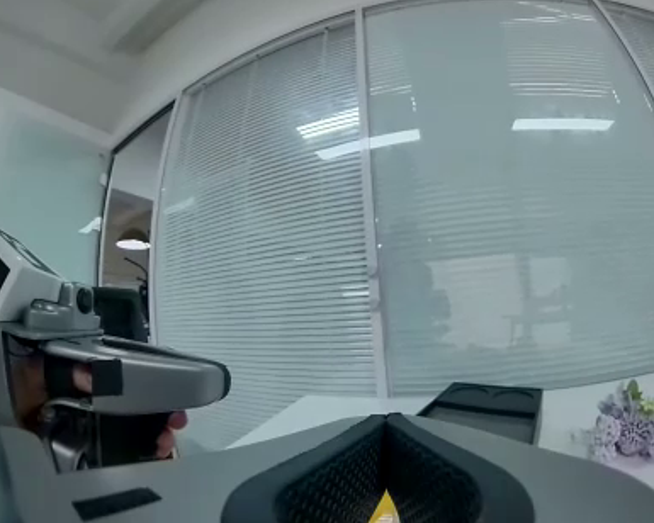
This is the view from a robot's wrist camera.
**Can you estimate how far the spot at pixel (427, 243) is from the spot at pixel (515, 321)?
A) 8 cm
B) 16 cm
C) 4 cm
D) 32 cm**
D

**ok so the spot at pixel (515, 321) and the spot at pixel (459, 84), which one is further away from the camera in this shot
A) the spot at pixel (459, 84)
B) the spot at pixel (515, 321)**
A

**What is the true 3D distance from the spot at pixel (551, 187) to the spot at pixel (615, 323)?
A) 28 cm
B) 12 cm
C) 43 cm
D) 18 cm**
C

**Assess if the spot at pixel (551, 187) is at a larger distance from the camera than the spot at pixel (294, 138).
A) Yes
B) No**
B

